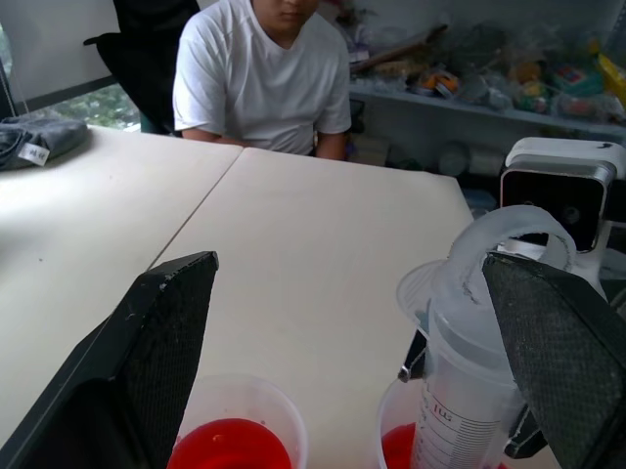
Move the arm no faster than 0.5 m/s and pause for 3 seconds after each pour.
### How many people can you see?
There is one person in view.

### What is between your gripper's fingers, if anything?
A clear plastic measuring container with printed markings is by the right finger, but I can't tell whether the gripper is touching it.

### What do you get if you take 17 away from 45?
28

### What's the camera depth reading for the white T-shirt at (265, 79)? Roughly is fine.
In camera coordinates, the white T-shirt at (265, 79) has a depth of 940 millimetres.

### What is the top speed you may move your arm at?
0.5 m/s

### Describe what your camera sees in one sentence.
Two black gripper fingers reach over a white table with plastic cups of red liquid and a clear graduated container, while someone sits at the far side in front of a cluttered shelf.

